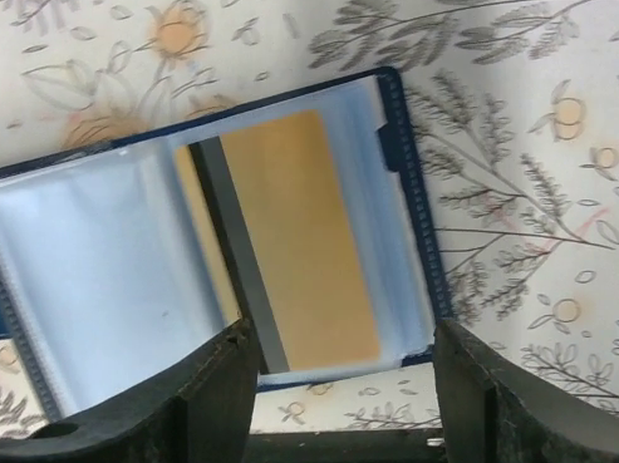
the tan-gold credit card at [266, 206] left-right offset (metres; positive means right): -0.027
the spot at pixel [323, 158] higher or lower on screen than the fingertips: higher
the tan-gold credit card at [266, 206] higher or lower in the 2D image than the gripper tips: higher
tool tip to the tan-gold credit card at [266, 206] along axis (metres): 0.052
